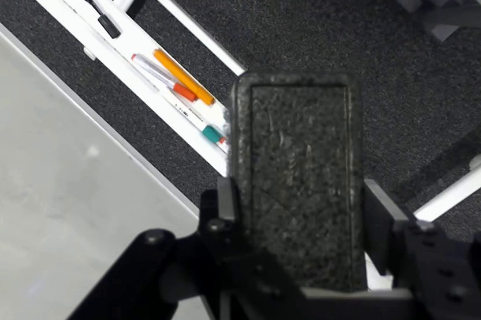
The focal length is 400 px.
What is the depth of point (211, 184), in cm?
164.5
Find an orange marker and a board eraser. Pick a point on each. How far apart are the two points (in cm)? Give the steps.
Orange marker: pixel (188, 81), depth ≈ 69.6 cm
Board eraser: pixel (295, 110), depth ≈ 15.8 cm
Offset in the image plane ≈ 13.7 cm
Depth offset = 69.6 − 15.8 = 53.8 cm
Straight-line distance = √(offset in the image plane² + depth offset²) = √(13.7² + 53.8²) = 55.5 cm
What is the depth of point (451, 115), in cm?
131.9
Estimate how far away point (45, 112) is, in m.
0.47
